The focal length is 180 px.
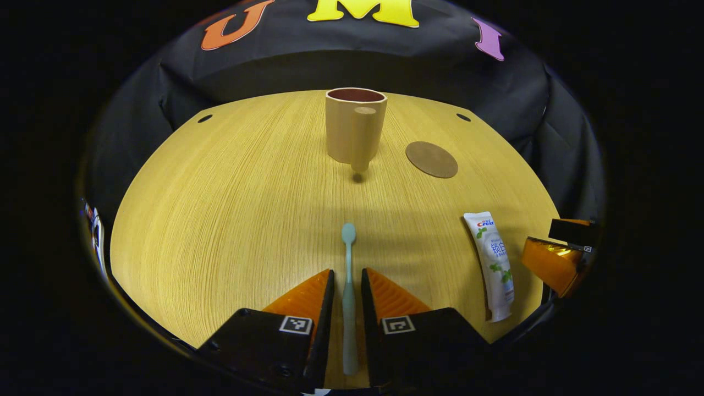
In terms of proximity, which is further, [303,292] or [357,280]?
[357,280]

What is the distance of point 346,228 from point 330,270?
0.047 metres

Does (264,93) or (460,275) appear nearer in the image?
(460,275)

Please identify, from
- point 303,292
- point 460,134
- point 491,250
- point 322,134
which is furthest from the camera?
point 460,134

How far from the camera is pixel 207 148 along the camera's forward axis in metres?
0.234

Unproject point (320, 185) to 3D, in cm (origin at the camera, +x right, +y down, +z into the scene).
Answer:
(-3.5, -1.8, 19.5)

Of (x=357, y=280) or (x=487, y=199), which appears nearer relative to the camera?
(x=357, y=280)

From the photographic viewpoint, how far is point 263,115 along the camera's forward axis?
0.305 metres

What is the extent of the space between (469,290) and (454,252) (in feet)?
0.172

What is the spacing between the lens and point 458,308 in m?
0.113

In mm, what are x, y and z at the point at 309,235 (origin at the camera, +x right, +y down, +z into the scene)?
(-40, 38, 157)

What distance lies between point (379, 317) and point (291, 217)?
131 millimetres

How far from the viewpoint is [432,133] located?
0.292m

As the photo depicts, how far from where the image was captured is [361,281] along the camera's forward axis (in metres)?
0.134

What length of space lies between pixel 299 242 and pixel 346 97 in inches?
8.28

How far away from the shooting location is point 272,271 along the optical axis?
0.131 metres

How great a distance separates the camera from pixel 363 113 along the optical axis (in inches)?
5.03

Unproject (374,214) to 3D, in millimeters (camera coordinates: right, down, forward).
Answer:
(24, 17, 175)

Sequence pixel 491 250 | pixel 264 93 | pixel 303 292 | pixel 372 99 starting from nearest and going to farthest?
pixel 303 292 → pixel 491 250 → pixel 372 99 → pixel 264 93

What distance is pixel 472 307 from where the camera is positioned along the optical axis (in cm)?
11.2

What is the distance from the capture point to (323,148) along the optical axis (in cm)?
23.8

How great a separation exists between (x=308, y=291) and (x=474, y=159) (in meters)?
0.341

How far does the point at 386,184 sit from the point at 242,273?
18.9 cm
